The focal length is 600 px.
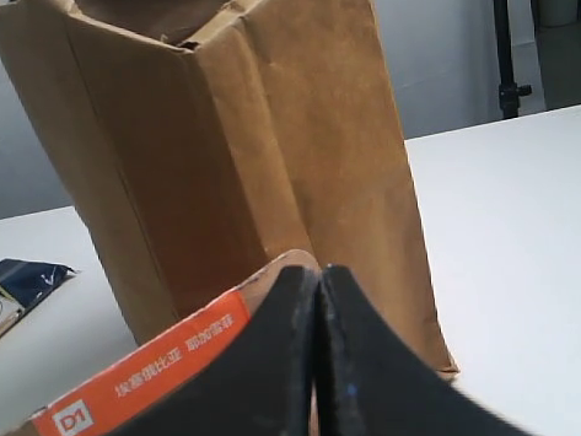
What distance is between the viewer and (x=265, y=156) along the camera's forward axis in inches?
9.83

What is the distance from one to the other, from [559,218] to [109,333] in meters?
0.38

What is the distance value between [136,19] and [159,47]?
0.734 feet

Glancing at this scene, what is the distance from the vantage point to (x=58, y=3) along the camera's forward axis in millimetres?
224

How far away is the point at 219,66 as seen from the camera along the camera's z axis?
22.7cm

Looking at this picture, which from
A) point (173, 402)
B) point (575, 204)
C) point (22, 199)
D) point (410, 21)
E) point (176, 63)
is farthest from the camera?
point (22, 199)

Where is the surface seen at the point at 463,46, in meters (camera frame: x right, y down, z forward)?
(0.264, -0.262, 0.904)

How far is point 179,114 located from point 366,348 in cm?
16.4

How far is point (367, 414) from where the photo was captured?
2.63 inches

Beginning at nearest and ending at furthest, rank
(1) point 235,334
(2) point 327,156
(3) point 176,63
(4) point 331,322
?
(4) point 331,322
(1) point 235,334
(3) point 176,63
(2) point 327,156

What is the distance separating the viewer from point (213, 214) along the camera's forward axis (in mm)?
249

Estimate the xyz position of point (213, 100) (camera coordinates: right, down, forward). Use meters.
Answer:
(-0.029, -0.045, 0.227)

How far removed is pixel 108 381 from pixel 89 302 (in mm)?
421

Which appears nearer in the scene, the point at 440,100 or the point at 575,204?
the point at 575,204

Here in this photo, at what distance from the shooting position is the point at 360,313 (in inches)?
3.79

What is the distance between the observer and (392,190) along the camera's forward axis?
31.5 cm

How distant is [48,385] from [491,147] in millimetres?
466

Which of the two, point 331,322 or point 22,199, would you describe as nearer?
point 331,322

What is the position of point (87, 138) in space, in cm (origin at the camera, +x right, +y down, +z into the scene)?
(-8.5, -3.4, 25.5)

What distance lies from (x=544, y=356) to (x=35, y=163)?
35.42 inches

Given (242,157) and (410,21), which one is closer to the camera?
(242,157)

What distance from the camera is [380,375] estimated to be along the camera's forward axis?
7.8cm

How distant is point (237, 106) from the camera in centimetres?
23.5
